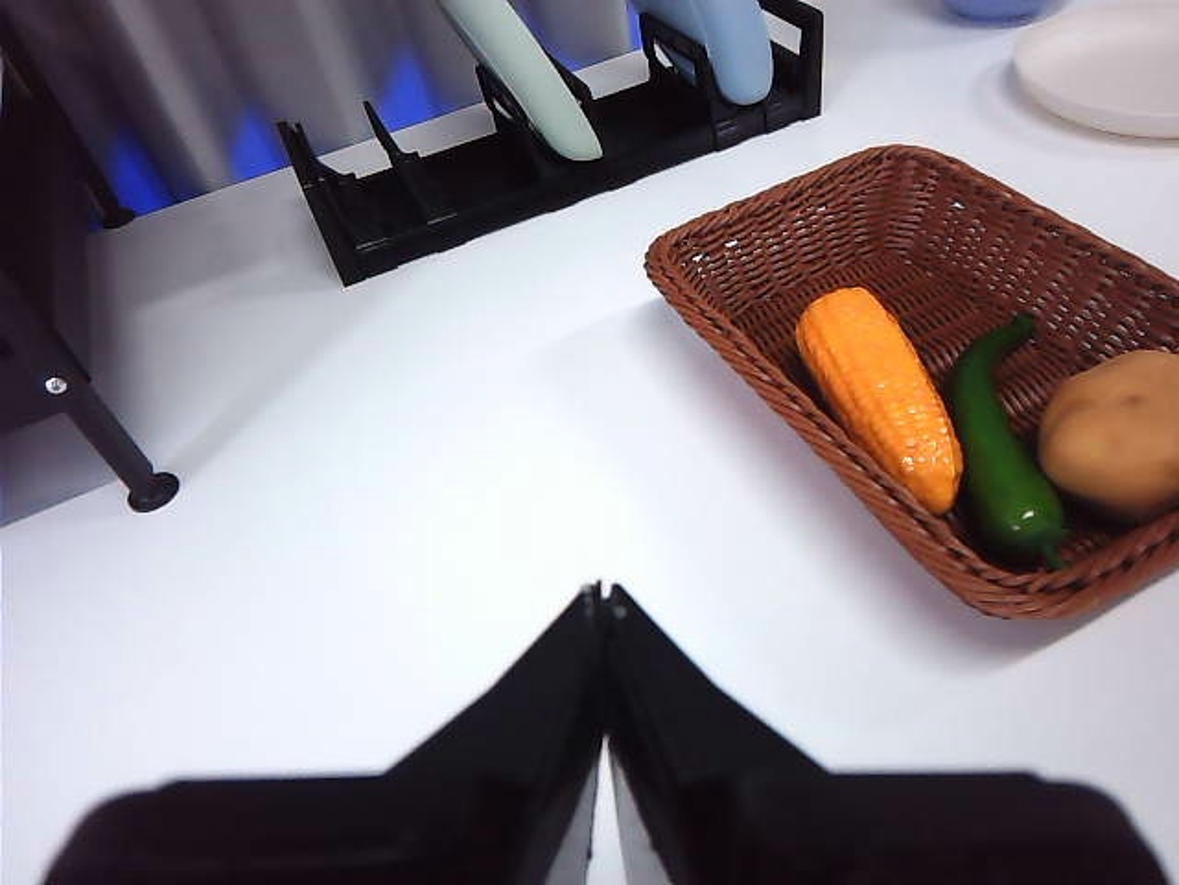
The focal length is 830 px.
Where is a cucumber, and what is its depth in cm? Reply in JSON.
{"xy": [995, 443], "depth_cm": 36.6}
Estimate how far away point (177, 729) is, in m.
0.380
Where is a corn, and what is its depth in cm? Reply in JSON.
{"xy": [883, 395], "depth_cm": 37.5}
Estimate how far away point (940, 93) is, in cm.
68.0
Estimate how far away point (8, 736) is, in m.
0.389
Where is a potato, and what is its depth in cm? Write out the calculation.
Location: (1117, 434)
Endpoints: (1108, 360), (1108, 509)
Apparent size = 509 - 360 = 149 px
Real size ≈ 6.4 cm
Distance from the camera = focal length · real size / apparent size = 830 · 6.4 / 149 = 35.7 cm
